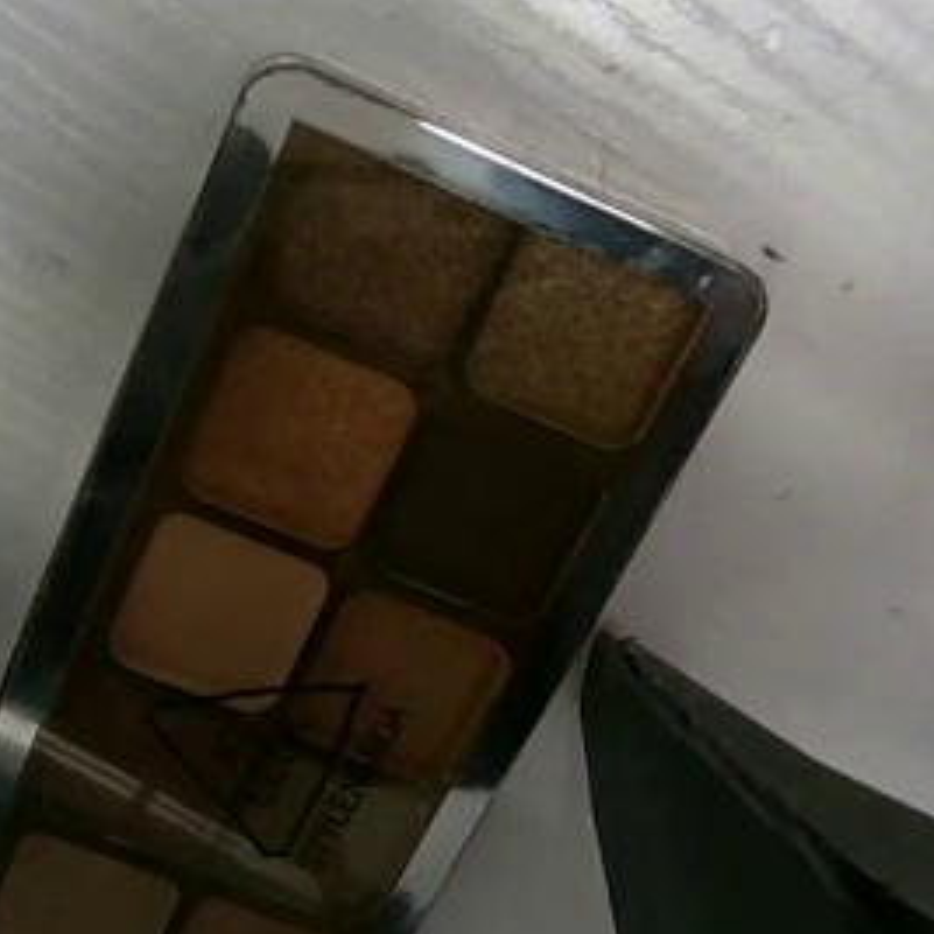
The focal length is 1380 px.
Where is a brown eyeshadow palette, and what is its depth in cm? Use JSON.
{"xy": [421, 386], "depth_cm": 13.2}
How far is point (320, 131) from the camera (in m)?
0.125
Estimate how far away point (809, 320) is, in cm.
13.3
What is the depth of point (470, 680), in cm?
14.4
